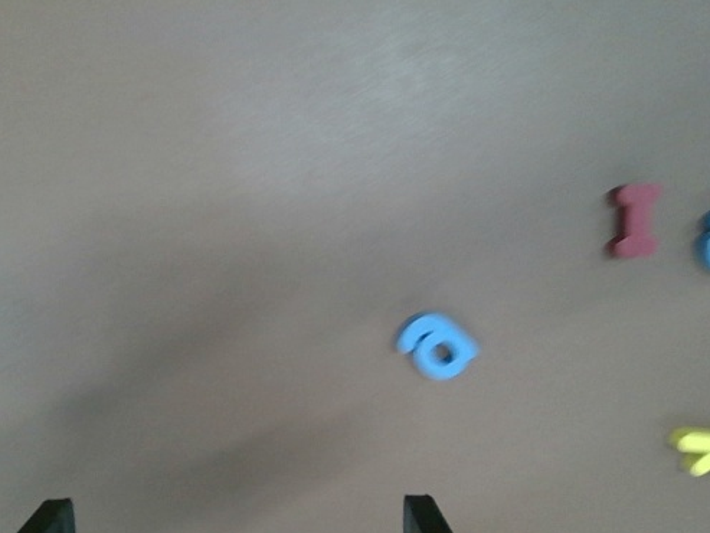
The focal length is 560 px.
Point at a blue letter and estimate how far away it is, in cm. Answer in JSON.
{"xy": [437, 346], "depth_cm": 26.1}
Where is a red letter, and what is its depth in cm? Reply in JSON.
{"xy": [635, 219], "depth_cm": 24.5}
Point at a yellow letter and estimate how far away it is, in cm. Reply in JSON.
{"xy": [707, 451], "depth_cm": 26.7}
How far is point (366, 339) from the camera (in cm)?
26.0
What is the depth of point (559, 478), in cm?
27.6
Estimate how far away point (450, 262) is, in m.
0.254
